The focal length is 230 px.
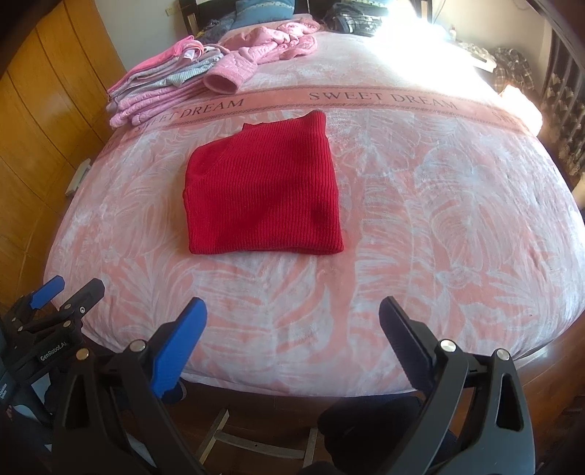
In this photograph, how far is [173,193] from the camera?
37.5 centimetres

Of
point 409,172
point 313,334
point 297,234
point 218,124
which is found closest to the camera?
point 313,334

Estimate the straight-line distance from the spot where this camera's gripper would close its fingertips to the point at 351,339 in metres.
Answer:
0.14

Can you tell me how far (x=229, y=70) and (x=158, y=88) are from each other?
0.861 feet

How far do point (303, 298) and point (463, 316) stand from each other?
211 millimetres

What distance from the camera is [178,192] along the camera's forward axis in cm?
37.4

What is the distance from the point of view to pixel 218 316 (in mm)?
260

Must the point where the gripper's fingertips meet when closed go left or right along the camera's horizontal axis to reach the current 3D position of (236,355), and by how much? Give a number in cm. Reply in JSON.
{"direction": "left", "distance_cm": 6.8}

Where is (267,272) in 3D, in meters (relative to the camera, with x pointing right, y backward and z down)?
(-0.033, -0.283, 0.042)

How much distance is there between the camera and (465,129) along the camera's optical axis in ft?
1.21

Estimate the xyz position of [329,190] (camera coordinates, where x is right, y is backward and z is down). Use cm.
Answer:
(4.6, -28.4, -6.3)

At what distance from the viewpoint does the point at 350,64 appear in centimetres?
56.9

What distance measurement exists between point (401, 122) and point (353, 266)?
34.3 centimetres

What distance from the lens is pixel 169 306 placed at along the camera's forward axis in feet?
0.90

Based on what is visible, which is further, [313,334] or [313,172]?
[313,172]

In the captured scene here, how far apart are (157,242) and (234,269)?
15.9 centimetres

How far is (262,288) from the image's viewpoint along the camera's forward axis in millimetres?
273

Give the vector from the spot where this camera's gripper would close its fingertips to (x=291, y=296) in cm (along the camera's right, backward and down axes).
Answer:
(-0.4, -13.5, 3.2)

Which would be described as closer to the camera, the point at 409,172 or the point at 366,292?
the point at 366,292

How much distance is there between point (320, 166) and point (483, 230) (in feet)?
0.91

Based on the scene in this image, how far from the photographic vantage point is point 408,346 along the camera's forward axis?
0.256 feet

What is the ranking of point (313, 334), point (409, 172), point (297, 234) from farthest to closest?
point (409, 172)
point (297, 234)
point (313, 334)

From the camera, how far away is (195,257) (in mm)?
308

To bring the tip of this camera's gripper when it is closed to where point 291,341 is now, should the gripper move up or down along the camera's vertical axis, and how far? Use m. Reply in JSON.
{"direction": "down", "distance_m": 0.078}

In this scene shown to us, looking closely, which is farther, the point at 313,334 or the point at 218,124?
the point at 218,124

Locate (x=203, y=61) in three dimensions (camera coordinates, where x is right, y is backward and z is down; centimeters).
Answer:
(-28.7, -50.3, -56.6)

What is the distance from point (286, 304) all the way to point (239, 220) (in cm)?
12.4
